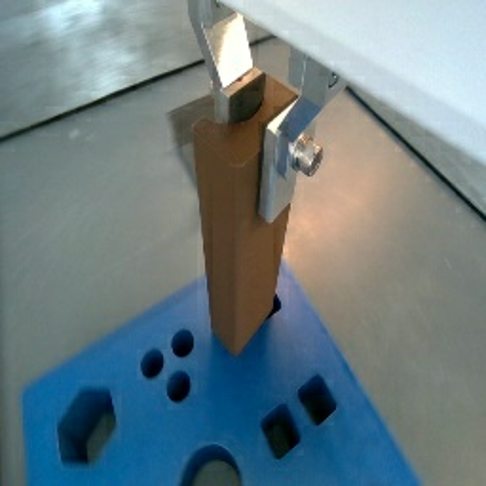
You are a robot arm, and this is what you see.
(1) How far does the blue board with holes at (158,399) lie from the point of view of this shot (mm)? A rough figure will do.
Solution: 225
